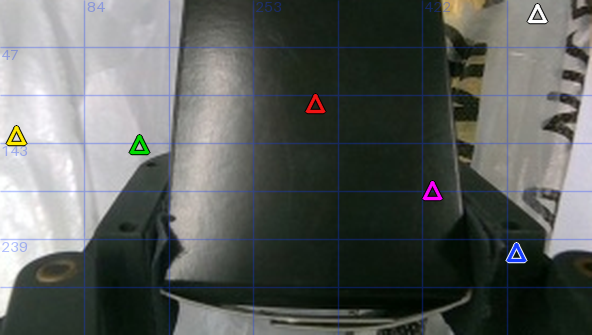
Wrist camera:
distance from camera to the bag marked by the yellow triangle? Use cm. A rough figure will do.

16 centimetres.

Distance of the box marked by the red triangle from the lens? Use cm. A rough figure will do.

8 centimetres.

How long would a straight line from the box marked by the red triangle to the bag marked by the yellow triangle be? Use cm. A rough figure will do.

13 centimetres.

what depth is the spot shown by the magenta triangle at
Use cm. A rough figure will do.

7 centimetres.

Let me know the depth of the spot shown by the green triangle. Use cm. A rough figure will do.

16 centimetres.

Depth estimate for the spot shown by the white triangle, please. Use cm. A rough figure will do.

15 centimetres.

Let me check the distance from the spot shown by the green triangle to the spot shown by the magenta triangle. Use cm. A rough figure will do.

12 centimetres.

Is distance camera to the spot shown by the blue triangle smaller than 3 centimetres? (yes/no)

No.

